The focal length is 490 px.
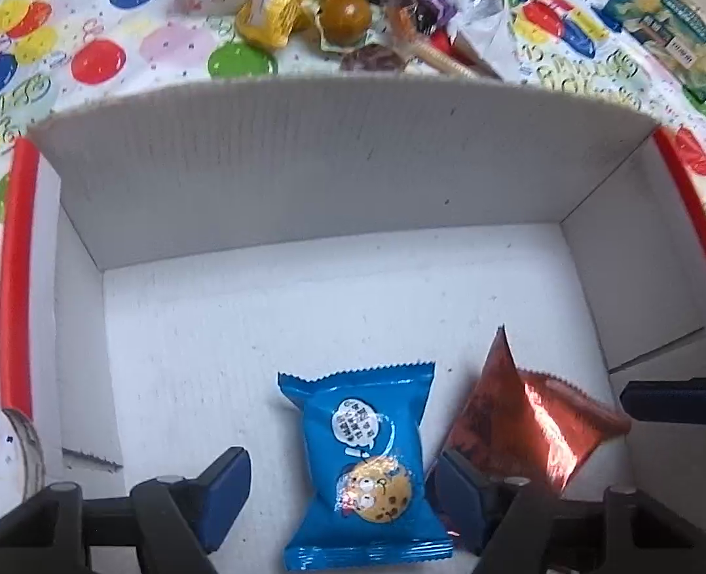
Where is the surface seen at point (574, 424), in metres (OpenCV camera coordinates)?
(0.097, 0.058, 0.191)

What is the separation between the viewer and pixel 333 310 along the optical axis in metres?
0.241

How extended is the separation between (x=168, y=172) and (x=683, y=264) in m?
0.234

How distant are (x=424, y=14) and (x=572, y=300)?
0.234 m

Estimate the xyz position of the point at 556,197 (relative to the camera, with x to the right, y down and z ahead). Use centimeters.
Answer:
(11.7, -5.4, 26.3)

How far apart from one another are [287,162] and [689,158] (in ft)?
1.249

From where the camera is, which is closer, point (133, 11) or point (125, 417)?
point (125, 417)

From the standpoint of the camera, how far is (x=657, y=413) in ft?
0.553

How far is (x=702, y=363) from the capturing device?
188 mm

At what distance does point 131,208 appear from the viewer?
0.189m

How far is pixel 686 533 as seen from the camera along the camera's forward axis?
6.4cm

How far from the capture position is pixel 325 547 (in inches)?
6.82

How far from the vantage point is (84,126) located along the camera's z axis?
14.1 centimetres

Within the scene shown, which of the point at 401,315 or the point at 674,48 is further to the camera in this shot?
the point at 674,48

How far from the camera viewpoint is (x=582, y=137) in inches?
8.41

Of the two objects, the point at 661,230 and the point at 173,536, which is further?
the point at 661,230

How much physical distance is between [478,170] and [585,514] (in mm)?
179

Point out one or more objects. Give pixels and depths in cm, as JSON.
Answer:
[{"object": "blue-green carton", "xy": [671, 31], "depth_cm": 39.9}, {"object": "white cardboard box", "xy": [344, 162], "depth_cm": 20.2}, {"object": "red foil packet", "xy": [527, 430], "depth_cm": 19.3}, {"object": "blue cookie packet", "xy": [367, 463], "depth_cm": 18.3}]
